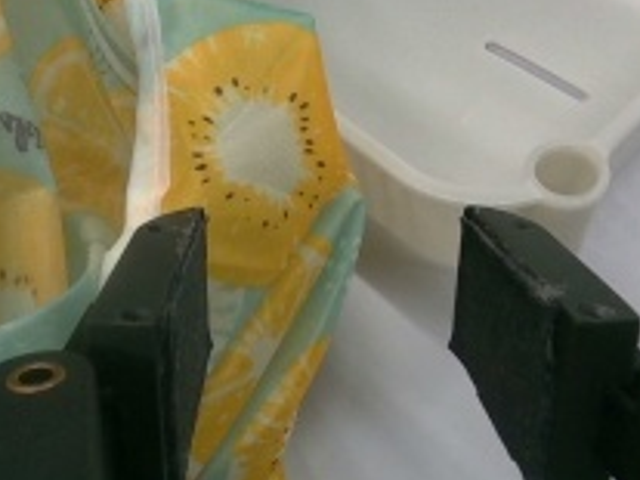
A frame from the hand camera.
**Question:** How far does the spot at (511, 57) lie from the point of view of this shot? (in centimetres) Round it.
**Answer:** Roughly 20 centimetres.

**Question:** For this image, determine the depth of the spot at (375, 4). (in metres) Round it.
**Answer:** The spot at (375, 4) sits about 0.23 metres away.

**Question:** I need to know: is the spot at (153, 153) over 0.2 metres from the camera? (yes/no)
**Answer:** no

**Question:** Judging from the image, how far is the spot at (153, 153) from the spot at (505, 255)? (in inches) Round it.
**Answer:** Roughly 2 inches.

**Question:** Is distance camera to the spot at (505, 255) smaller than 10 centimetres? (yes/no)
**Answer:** yes

